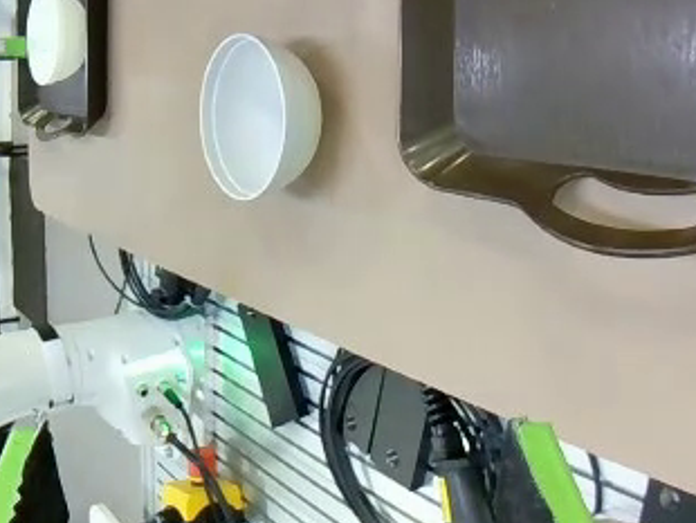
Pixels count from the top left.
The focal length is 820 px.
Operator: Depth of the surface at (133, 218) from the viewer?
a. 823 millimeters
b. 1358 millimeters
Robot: a
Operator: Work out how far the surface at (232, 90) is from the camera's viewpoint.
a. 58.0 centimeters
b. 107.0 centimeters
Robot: a
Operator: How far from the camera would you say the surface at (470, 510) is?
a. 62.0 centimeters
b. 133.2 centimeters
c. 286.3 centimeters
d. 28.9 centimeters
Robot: a
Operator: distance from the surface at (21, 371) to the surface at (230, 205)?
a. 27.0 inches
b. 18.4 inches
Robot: b
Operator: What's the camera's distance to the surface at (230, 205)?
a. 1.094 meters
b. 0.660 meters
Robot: b
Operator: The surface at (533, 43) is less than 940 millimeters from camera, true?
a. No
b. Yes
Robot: b
